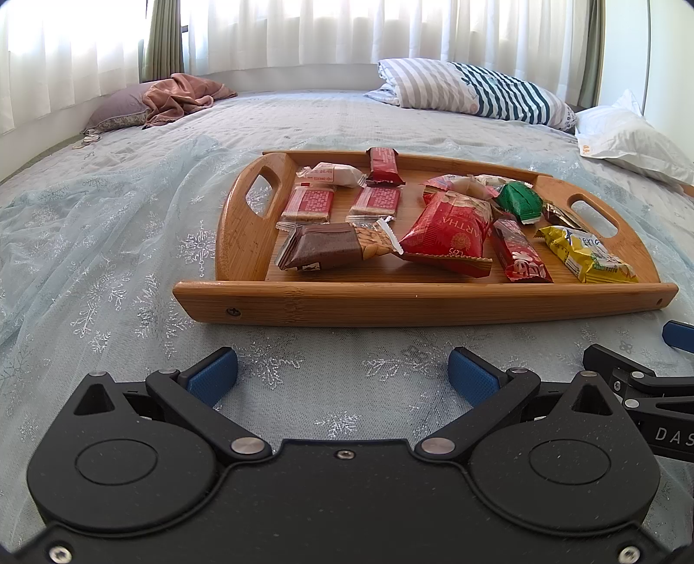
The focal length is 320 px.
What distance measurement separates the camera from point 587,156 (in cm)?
70.8

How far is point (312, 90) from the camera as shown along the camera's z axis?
4.543ft

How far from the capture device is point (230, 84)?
1385 millimetres

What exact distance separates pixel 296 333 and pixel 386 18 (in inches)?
64.96

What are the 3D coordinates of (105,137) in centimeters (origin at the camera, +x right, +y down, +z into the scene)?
(-74.6, -42.2, 73.4)

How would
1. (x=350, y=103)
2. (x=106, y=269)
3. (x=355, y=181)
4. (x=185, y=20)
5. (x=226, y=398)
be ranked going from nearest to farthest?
1. (x=226, y=398)
2. (x=106, y=269)
3. (x=355, y=181)
4. (x=350, y=103)
5. (x=185, y=20)

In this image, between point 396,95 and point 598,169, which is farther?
point 396,95

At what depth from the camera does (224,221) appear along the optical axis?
0.187 metres

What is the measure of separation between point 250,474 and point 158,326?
13.4 centimetres

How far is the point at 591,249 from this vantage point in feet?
0.636

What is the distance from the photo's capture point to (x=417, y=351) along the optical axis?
0.154 meters

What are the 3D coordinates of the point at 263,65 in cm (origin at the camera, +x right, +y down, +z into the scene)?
(-40.4, -103.2, 133.5)

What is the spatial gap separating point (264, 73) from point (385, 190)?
1495 millimetres

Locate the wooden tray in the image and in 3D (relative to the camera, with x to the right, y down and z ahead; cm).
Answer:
[391, 306], at (2.2, 1.6, 15.6)

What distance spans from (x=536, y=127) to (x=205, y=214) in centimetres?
125.1

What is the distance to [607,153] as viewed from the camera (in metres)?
0.676

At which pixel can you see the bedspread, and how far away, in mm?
(109, 260), 195 mm

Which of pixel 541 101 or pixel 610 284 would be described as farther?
pixel 541 101

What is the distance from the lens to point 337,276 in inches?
7.41
